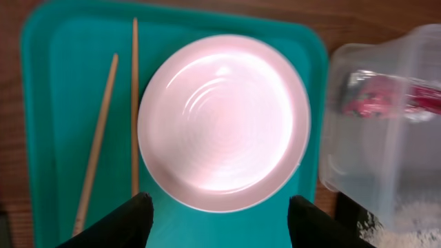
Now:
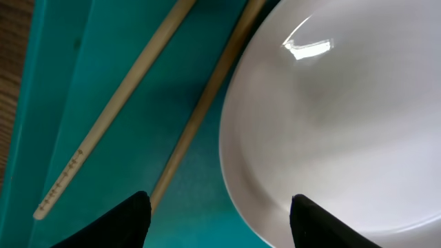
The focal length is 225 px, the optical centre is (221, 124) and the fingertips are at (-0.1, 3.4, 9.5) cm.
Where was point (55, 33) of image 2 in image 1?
[41, 162]
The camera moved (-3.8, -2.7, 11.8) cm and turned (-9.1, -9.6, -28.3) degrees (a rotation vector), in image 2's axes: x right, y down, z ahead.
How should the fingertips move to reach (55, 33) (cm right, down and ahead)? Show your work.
In image 1: (41, 162)
Lens distortion: small
With the camera's turn undone = (41, 162) rotated by (9.1, 9.6, 28.3) degrees = (104, 53)
Parallax in x = 104 - 55 = 49 px
Pixels from centre = 104 - 221 = -117 px
Depth = (focal length * move right - pixels from centre * move ahead) / parallax = (225 * (-3.8) - (-117) * 11.8) / 49 = (-855 - (-1380.6)) / 49 = 525.6 / 49 = 10.7 cm
Right of the camera = (x - centre x) * depth / focal length = (55 - 221) * 10.7 / 225 = -7.9 cm
Down from the camera = (y - centre y) * depth / focal length = (33 - 124) * 10.7 / 225 = -4.3 cm
Offset = (right, down, depth) - fingertips = (-7.9, -4.3, 10.7) - (-0.1, 3.4, 9.5) = (-7.8, -7.7, 1.2) cm
Between the fingers? no
